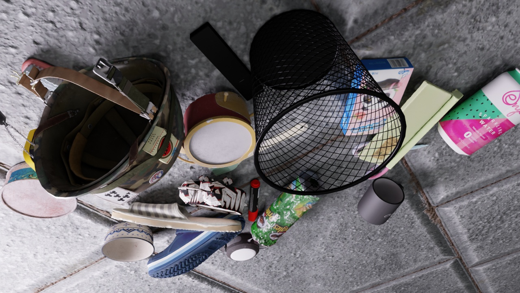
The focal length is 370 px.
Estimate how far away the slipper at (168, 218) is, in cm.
79.5
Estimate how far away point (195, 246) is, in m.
0.846
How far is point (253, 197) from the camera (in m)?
0.849
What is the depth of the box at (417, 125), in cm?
69.9
